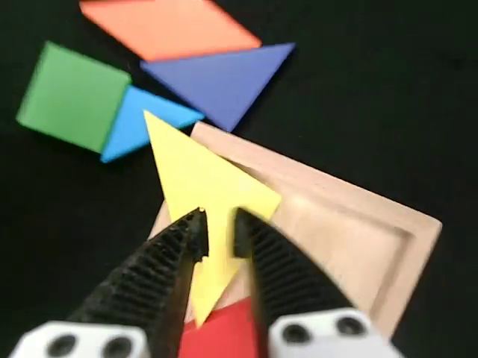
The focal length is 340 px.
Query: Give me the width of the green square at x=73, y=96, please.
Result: 0.038 meters
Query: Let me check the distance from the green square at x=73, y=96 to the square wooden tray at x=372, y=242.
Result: 0.155 meters
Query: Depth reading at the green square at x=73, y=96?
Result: 0.150 meters
